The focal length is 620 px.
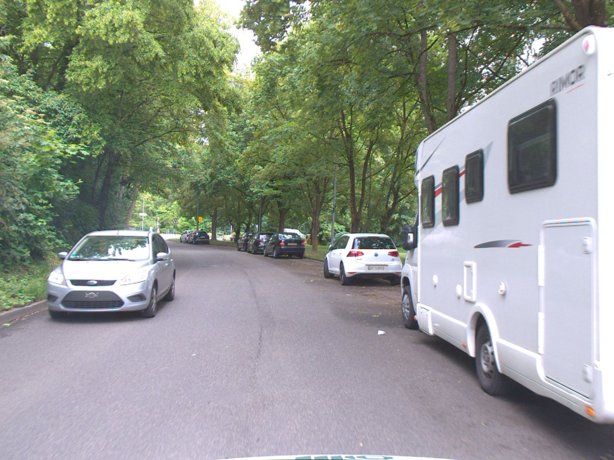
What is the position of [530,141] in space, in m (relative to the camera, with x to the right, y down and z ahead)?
(1.83, -0.69, 5.06)

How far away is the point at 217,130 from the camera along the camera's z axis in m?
30.2

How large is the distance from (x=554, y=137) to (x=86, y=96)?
54.8 feet

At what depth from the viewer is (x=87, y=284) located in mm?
10594

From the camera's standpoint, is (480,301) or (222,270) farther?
(222,270)

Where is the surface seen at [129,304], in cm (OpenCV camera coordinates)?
(-305, 123, 1070)

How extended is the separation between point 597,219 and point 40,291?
10.6 meters

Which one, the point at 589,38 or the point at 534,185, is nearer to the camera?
the point at 589,38

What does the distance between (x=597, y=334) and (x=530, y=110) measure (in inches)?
74.0

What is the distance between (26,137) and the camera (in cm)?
1199

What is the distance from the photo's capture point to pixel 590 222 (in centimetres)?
402

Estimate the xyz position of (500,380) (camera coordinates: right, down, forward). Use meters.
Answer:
(1.78, 1.32, 5.67)

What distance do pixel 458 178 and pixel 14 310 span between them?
773 centimetres

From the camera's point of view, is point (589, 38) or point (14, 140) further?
point (14, 140)

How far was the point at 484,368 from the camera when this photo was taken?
6.14 m

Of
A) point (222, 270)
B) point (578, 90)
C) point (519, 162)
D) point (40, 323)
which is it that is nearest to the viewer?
point (578, 90)

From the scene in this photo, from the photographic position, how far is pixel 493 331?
602 cm

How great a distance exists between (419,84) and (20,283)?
41.0 feet

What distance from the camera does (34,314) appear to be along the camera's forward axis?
11.1 m

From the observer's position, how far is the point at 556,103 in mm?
4497

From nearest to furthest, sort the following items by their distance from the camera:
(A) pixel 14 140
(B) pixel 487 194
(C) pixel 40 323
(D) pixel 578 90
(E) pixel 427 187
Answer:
(D) pixel 578 90 < (B) pixel 487 194 < (E) pixel 427 187 < (C) pixel 40 323 < (A) pixel 14 140

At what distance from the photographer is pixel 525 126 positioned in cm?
501

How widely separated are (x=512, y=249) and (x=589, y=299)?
4.52ft
